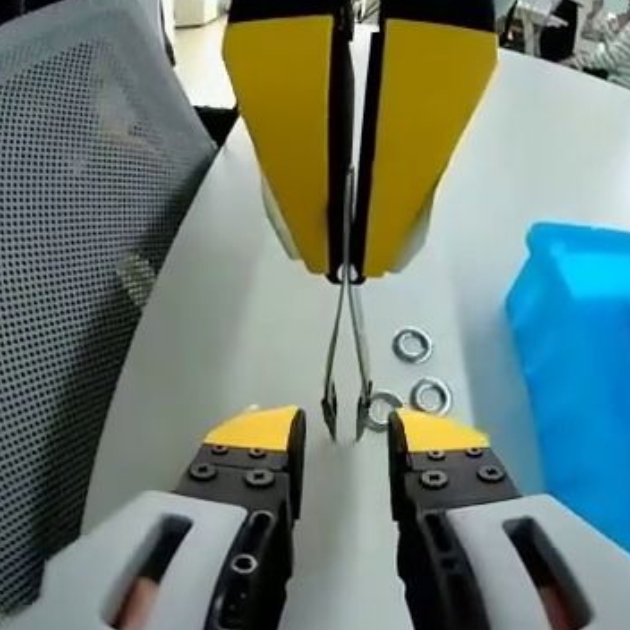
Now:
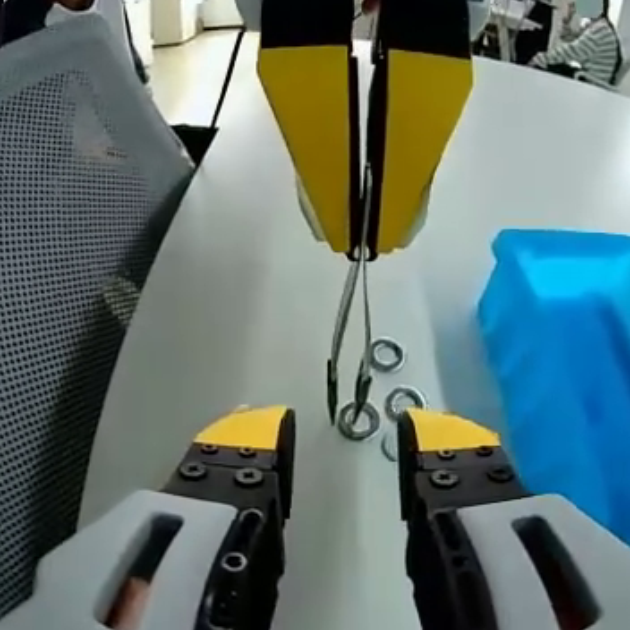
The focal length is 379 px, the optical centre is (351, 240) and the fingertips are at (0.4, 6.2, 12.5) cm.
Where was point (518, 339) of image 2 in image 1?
[546, 337]
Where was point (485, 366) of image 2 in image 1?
[513, 362]
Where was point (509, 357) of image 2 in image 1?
[536, 355]
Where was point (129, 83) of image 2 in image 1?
[156, 59]
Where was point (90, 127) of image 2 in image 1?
[113, 103]
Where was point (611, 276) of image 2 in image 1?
out of view
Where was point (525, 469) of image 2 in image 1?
[548, 473]
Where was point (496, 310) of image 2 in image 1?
[525, 306]
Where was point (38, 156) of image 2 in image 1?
[58, 131]
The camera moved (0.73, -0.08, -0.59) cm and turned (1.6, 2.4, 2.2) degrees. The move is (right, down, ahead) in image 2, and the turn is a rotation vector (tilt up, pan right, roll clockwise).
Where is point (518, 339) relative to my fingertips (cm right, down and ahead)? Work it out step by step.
Same point in image 1: (546, 337)
Lens distortion: too large to triangulate
Depth ≈ 15.4 cm
Right of the camera ≈ 7.5 cm
Down from the camera ≈ 4.4 cm
From the fingertips = (right, down, depth) − fingertips = (7.5, 4.4, 15.4) − (0.4, 6.2, 12.5) = (7.1, -1.8, 2.9) cm
Would closing now pinch that exact spot? no
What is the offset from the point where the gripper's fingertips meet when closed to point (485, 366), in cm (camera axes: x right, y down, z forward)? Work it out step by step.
Same point in image 1: (513, 362)
Lens distortion: too large to triangulate
Depth ≈ 18.0 cm
Right of the camera ≈ 7.0 cm
Down from the camera ≈ 6.5 cm
From the fingertips = (right, down, depth) − fingertips = (7.0, 6.5, 18.0) − (0.4, 6.2, 12.5) = (6.6, 0.3, 5.5) cm
Would closing now pinch that exact spot? no
